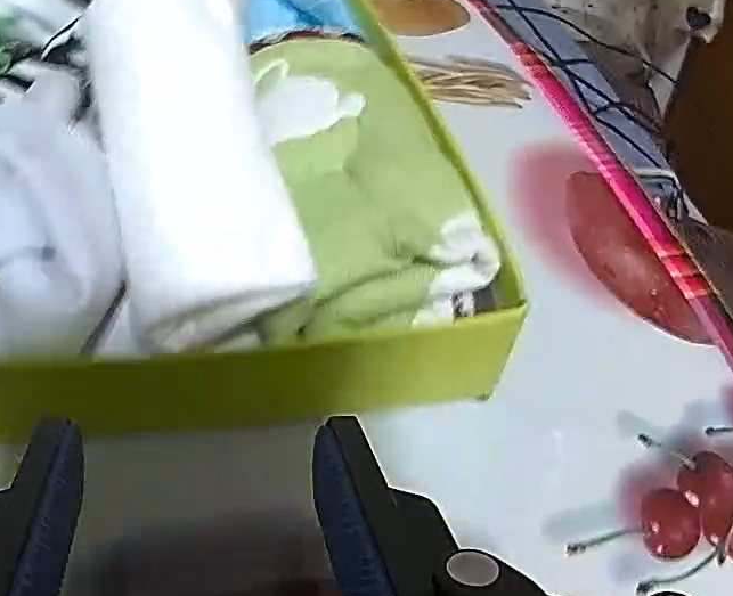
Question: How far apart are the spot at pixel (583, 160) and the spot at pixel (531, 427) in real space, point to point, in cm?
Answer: It's about 12.3 centimetres.

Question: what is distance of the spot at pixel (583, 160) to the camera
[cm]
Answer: About 25.3 centimetres from the camera.

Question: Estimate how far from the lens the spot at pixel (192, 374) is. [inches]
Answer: Maybe 5.5 inches.

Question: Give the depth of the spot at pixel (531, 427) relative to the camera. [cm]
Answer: I'd say 17.1 centimetres.

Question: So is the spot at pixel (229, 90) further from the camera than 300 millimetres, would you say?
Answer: nope

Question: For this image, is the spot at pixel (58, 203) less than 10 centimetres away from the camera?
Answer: nope

